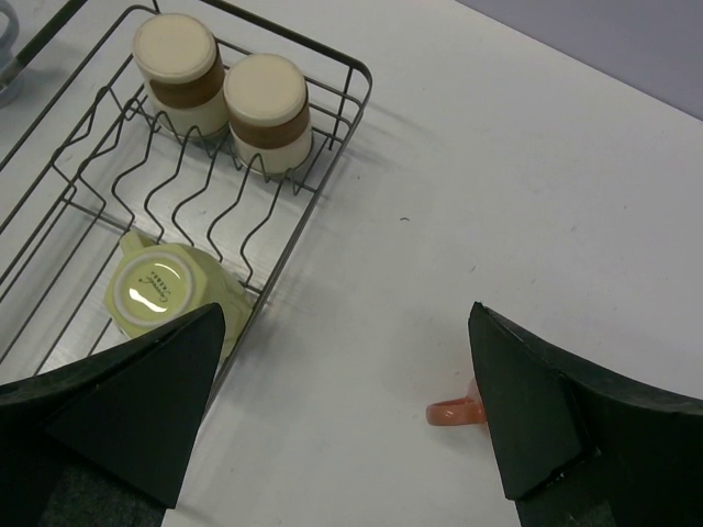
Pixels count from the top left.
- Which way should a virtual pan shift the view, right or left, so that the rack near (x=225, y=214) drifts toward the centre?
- left
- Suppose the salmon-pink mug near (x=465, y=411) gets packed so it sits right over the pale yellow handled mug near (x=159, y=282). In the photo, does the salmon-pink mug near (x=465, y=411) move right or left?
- left
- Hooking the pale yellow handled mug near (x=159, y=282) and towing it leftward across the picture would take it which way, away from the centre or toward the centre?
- away from the centre
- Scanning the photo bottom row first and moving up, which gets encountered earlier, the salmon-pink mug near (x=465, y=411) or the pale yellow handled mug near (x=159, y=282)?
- the salmon-pink mug
